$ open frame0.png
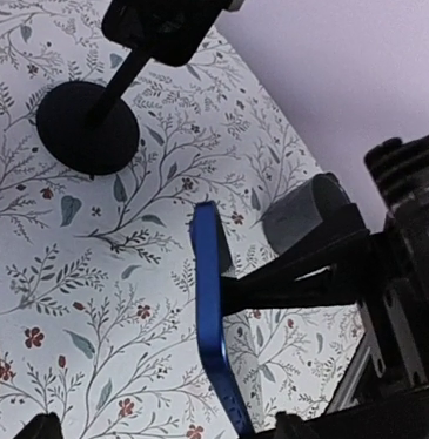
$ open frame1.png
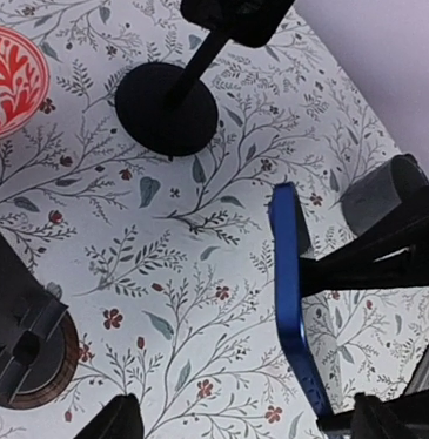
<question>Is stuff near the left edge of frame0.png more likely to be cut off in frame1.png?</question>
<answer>No.</answer>
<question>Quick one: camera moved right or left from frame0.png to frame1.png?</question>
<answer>Left.</answer>
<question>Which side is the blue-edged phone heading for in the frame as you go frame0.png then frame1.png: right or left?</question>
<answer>Right.</answer>
